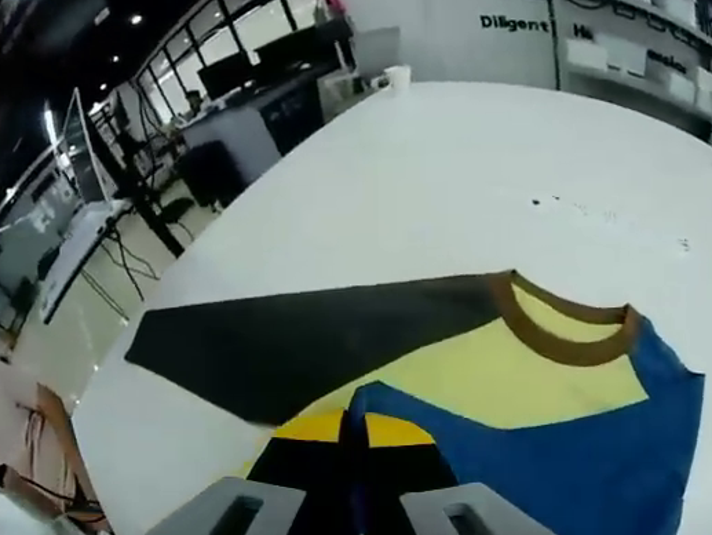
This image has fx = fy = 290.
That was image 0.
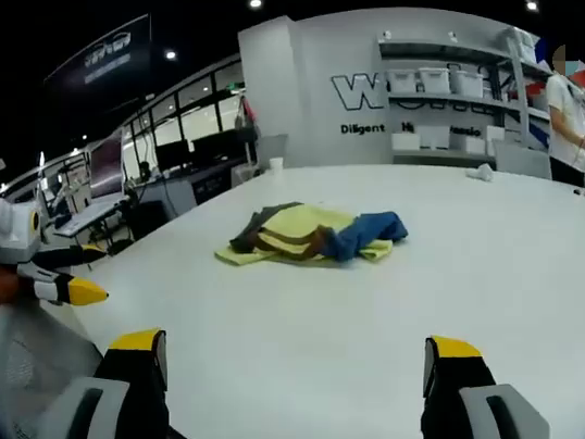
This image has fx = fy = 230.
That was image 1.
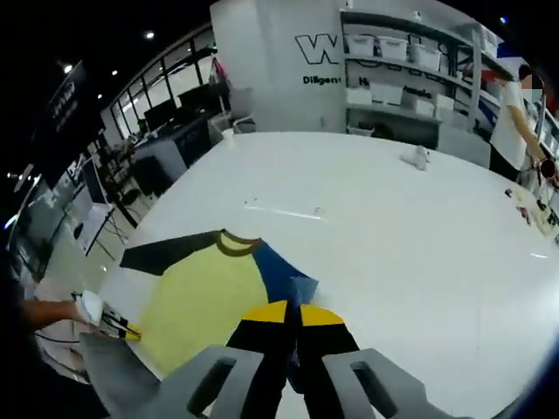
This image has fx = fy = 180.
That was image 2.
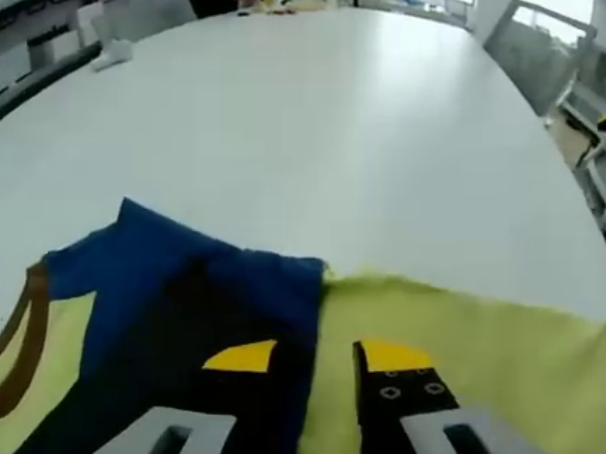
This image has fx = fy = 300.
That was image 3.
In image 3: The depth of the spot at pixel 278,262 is 16.2 centimetres.
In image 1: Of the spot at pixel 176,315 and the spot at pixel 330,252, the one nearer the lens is the spot at pixel 176,315.
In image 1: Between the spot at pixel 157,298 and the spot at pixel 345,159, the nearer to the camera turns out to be the spot at pixel 157,298.
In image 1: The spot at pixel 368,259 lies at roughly 34.7 centimetres from the camera.
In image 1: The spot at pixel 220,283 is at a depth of 34.4 centimetres.
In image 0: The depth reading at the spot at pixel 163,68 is 366.8 centimetres.
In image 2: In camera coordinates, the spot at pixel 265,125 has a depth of 253.7 centimetres.
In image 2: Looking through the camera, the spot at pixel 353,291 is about 35.0 centimetres away.
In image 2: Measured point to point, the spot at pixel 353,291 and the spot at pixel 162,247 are 57.1 centimetres apart.
